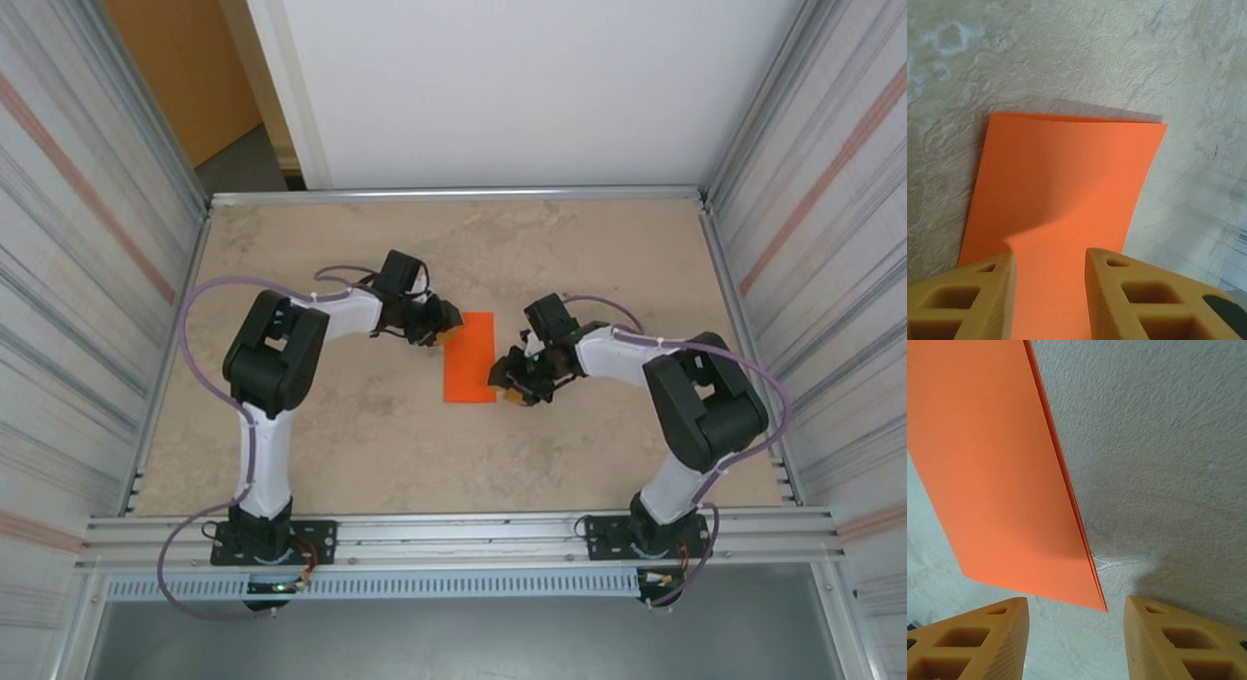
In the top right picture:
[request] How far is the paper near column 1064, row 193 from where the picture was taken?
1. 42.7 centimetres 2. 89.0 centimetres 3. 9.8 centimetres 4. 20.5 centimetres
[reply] 3. 9.8 centimetres
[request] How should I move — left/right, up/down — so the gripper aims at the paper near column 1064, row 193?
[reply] 0.5 centimetres to the right / 1.7 centimetres up
